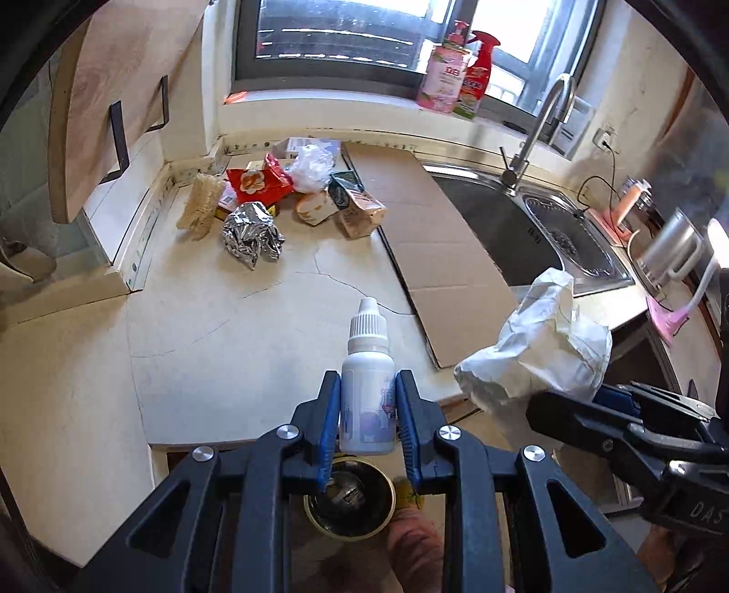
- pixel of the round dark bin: (348, 499)
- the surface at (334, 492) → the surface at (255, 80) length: 119 centimeters.
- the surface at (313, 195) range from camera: 36 centimeters.
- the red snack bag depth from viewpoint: 33 centimeters.
